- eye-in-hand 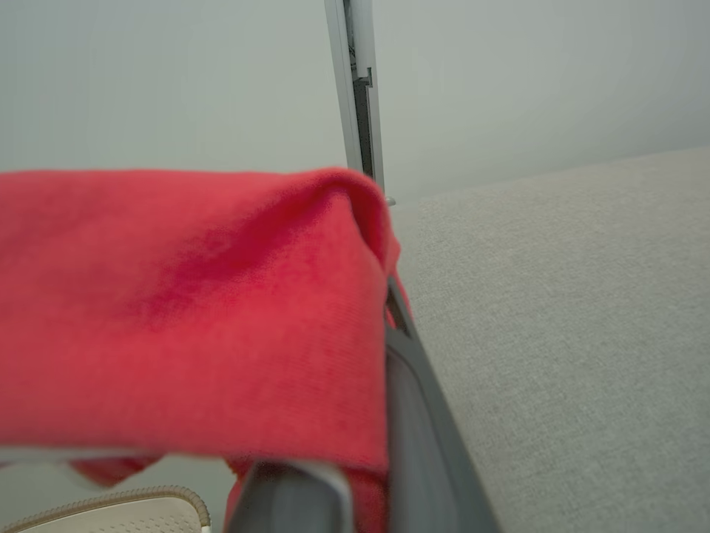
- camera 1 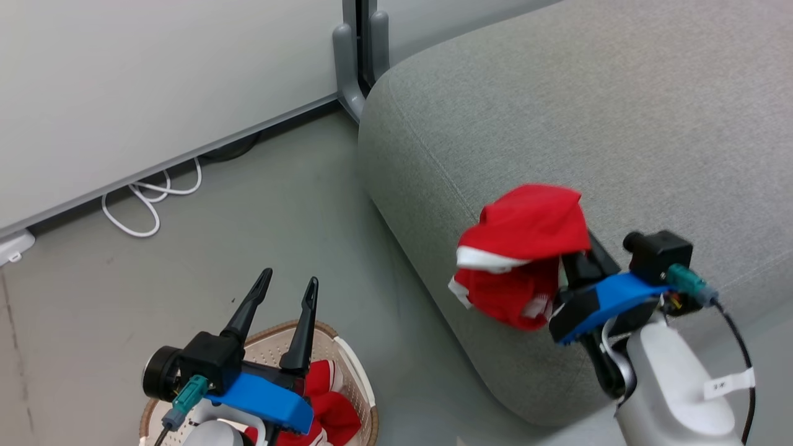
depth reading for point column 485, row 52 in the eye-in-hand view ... 66.0 centimetres
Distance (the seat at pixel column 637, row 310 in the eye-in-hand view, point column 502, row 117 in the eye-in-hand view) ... 59.9 centimetres
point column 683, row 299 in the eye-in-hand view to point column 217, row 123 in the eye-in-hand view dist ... 67.3 centimetres
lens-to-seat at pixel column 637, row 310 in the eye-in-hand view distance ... 26.4 centimetres
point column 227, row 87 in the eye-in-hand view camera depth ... 60.4 centimetres
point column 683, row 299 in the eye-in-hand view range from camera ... 26.5 centimetres
